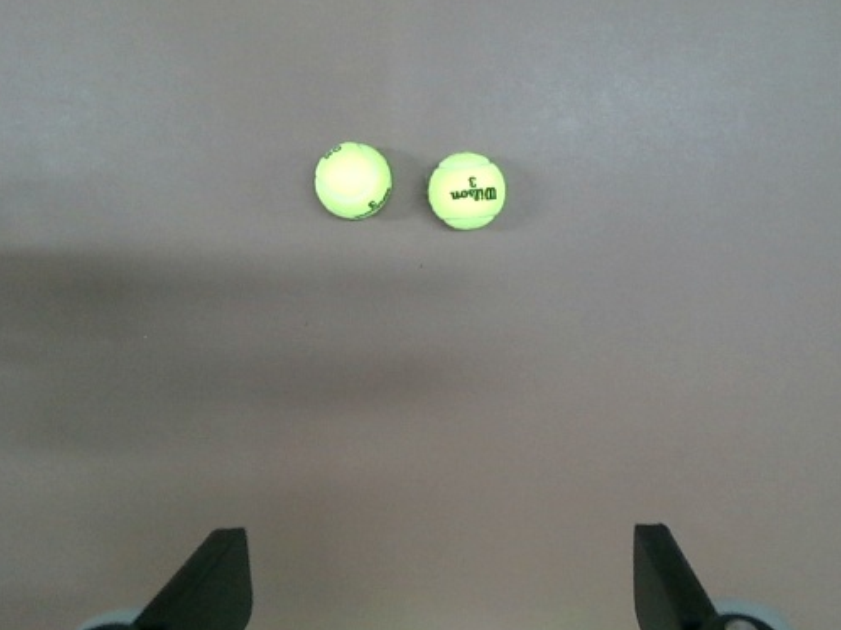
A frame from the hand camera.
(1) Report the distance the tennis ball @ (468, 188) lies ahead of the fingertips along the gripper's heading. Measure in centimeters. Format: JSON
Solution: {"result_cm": 41}
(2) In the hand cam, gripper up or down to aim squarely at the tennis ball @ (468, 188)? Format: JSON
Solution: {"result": "up"}
